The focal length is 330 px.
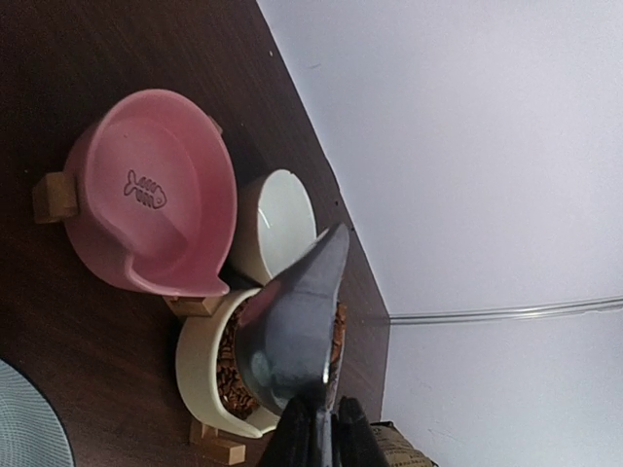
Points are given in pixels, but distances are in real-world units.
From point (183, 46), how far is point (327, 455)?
1.091ft

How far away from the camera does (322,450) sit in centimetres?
7.3

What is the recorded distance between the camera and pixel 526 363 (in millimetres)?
858

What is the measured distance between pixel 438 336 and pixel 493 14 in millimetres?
953

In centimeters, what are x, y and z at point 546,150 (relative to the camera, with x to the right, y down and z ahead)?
(44.2, -18.1, 51.8)

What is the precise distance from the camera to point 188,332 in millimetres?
222

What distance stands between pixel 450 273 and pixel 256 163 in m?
0.693

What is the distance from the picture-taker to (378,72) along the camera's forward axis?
48.0 cm

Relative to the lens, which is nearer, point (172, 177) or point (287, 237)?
point (172, 177)

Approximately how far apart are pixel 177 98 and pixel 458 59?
0.448 meters

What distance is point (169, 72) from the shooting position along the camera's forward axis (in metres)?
0.243

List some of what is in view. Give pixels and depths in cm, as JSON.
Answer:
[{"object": "cream bowl", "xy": [201, 374], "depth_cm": 20.2}, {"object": "pink bowl", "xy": [146, 195], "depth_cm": 19.3}, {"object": "scoop", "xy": [292, 330], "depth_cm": 9.3}]

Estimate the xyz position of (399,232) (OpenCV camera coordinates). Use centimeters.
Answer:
(19.1, -2.7, 77.2)

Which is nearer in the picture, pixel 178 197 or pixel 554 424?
pixel 178 197

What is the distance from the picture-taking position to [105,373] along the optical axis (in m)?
0.172

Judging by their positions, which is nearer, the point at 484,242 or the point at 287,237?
the point at 287,237

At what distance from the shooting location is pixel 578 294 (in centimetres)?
85.4

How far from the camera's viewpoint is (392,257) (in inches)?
33.67
